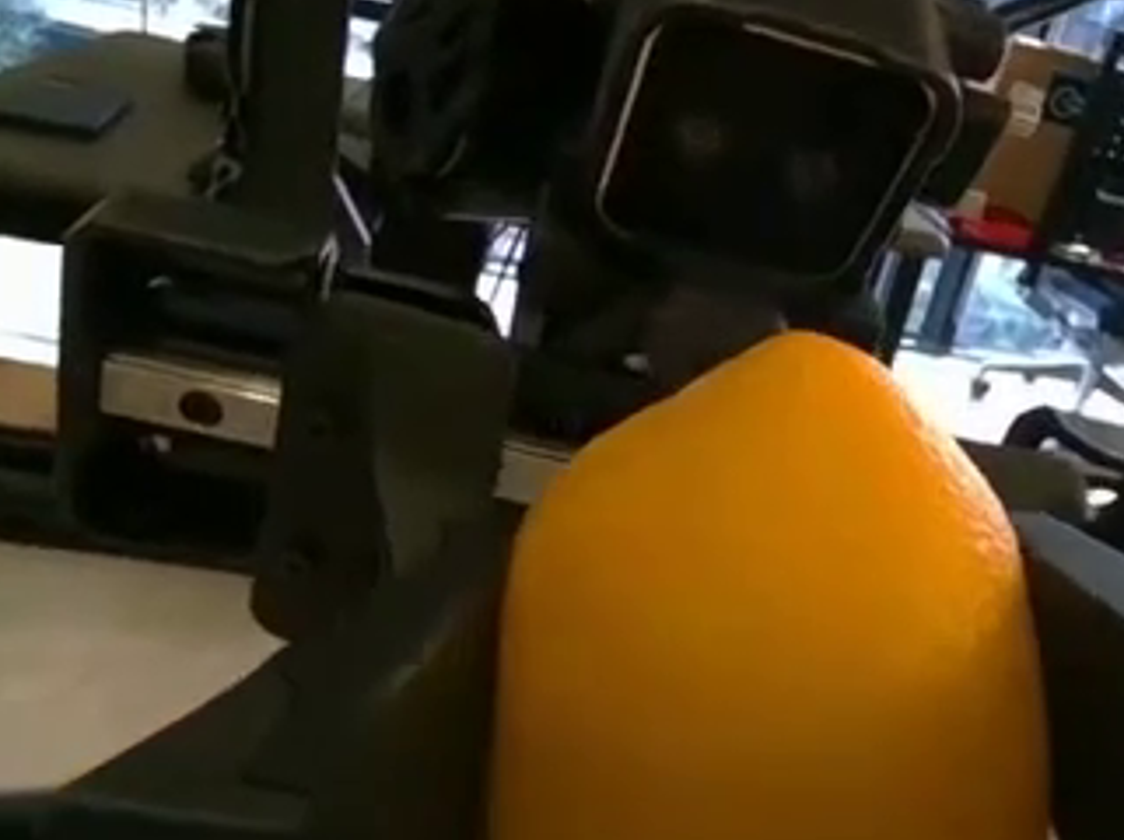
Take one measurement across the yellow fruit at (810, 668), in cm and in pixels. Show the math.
Real span: about 4.3 cm
Endpoints: (502, 668), (1038, 668)
Span in pixels = 1038 - 502 = 536 px
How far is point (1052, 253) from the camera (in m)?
2.170
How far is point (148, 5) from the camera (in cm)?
289.3
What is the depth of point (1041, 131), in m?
2.151
